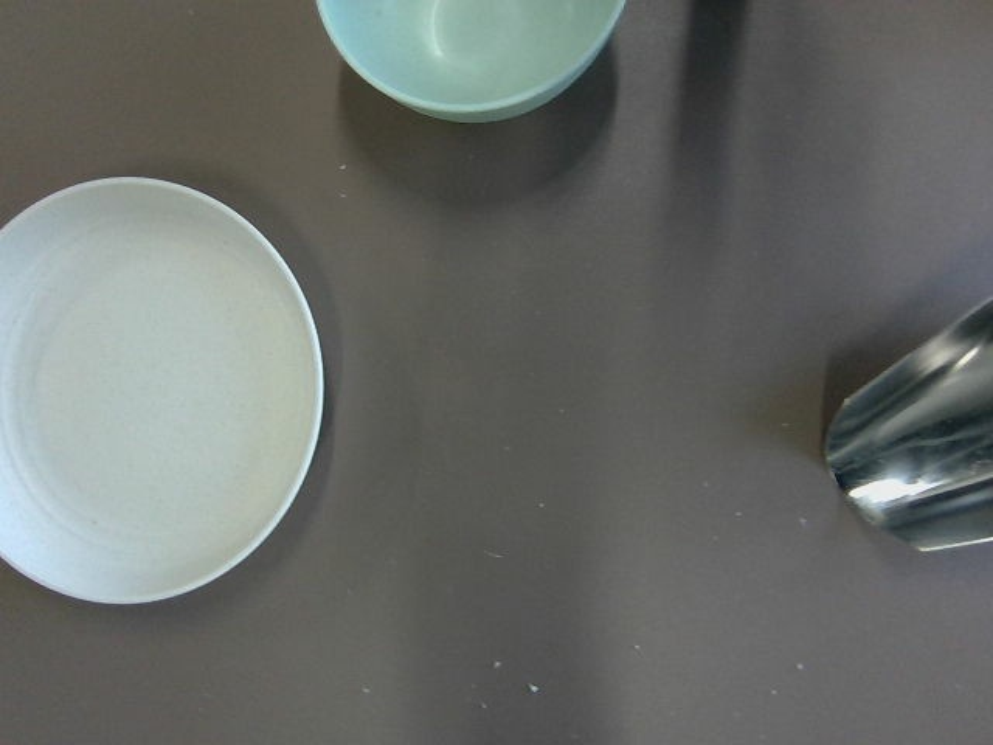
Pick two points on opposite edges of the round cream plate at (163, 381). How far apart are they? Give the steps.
True size ≈ 19.8 cm
Edges: (161, 182), (161, 598)
Apparent size = 598 - 182 = 416 px
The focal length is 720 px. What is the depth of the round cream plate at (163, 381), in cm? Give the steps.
Distance from the camera = focal length * true size / apparent size = 720 * 19.8 / 416 = 34.3 cm
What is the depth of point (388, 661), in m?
0.341
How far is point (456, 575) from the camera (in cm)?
33.9
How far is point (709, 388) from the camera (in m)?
0.328
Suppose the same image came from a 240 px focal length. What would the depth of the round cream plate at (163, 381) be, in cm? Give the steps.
Distance from the camera = focal length * true size / apparent size = 240 * 19.8 / 416 = 11.4 cm
